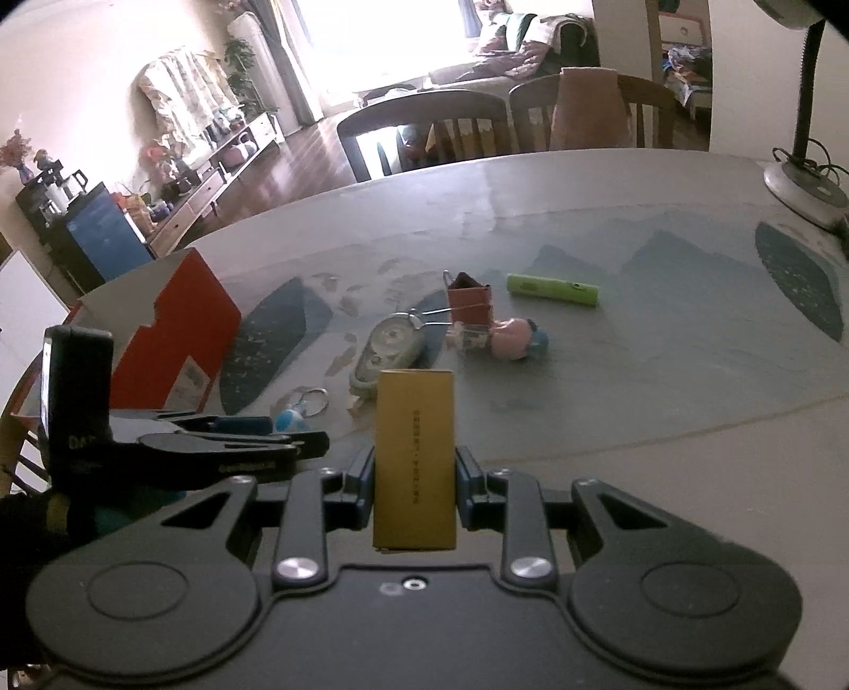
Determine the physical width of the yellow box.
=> 26 millimetres
